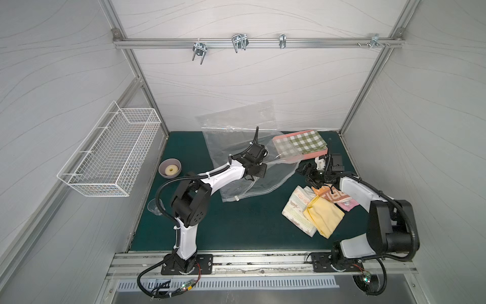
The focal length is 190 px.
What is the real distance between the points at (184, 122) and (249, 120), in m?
0.427
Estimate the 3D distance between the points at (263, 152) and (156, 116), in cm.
48.2
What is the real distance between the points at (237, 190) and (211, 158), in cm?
26.9
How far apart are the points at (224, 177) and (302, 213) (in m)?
0.484
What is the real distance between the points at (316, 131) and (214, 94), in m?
0.688
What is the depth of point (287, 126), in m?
1.246
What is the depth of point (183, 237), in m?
0.570
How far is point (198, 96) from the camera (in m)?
1.063
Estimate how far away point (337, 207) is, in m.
0.887
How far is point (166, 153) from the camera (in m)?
1.116
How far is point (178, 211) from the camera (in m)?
0.516
